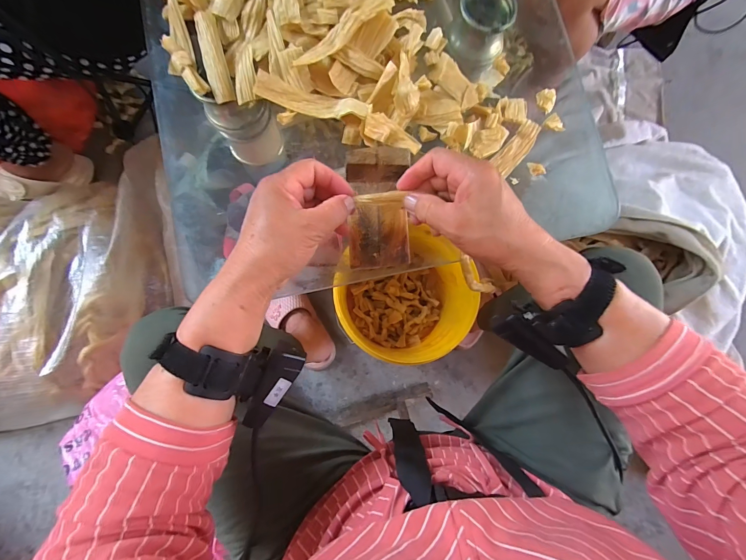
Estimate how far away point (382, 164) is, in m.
0.317
